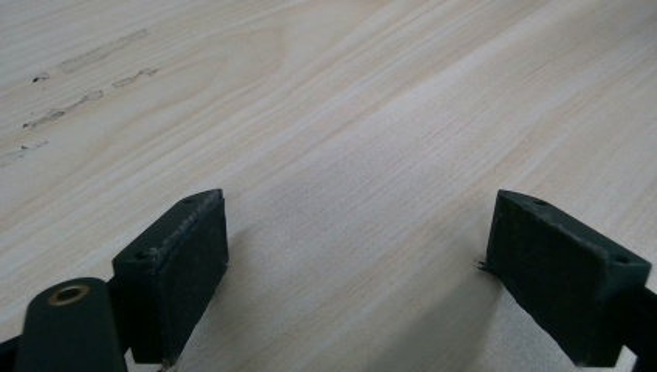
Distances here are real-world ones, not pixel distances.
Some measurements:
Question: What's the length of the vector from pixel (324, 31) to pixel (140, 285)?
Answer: Approx. 13.3 cm.

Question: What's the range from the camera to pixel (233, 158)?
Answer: Approx. 12.0 cm.

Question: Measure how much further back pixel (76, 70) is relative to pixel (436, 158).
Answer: Approx. 2.1 cm.

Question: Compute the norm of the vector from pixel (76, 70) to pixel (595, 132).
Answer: Approx. 21.1 cm.

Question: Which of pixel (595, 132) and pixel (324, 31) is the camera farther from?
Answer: Pixel (324, 31).

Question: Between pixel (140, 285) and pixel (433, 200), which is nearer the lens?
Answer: Pixel (140, 285).

